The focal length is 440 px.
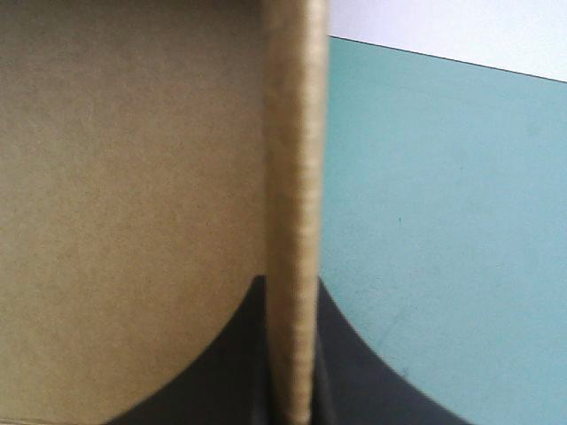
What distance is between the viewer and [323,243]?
1.466 feet

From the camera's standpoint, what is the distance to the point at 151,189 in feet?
0.572

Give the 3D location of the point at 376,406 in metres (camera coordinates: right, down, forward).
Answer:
(0.014, 0.031, 0.064)

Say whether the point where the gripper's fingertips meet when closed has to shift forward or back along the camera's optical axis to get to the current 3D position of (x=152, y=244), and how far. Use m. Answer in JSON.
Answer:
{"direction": "forward", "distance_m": 0.055}

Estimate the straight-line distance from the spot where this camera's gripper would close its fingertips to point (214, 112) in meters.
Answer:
0.080

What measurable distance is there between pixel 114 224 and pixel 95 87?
0.054m

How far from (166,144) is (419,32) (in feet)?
1.506

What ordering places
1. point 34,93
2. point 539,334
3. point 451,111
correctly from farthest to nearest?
point 451,111, point 539,334, point 34,93

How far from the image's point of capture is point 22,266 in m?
0.183

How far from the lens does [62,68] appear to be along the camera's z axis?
0.169m

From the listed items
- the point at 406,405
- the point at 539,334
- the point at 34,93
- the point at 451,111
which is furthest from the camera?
the point at 451,111

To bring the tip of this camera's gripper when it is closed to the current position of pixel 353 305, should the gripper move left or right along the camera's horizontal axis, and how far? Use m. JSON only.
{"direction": "right", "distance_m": 0.067}

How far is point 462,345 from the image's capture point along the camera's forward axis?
15.60 inches

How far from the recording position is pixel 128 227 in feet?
0.582

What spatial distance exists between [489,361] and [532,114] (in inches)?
10.45

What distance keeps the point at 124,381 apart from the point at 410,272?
30.7 centimetres

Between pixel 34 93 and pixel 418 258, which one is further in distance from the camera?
pixel 418 258

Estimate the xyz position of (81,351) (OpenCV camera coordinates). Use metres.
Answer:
(-0.084, 0.067, 0.185)

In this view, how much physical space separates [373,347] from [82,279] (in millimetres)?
296

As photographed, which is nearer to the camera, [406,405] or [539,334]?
[406,405]

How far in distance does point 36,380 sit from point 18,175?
87 mm

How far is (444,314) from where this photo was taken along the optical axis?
0.408 m

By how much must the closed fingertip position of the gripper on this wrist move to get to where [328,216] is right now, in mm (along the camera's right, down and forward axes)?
(47, -6, 335)

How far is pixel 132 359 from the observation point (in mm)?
184

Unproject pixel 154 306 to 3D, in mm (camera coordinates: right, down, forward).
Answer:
(-52, 47, 181)

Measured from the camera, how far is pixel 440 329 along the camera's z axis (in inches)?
15.87

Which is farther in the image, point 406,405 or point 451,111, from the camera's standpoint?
point 451,111
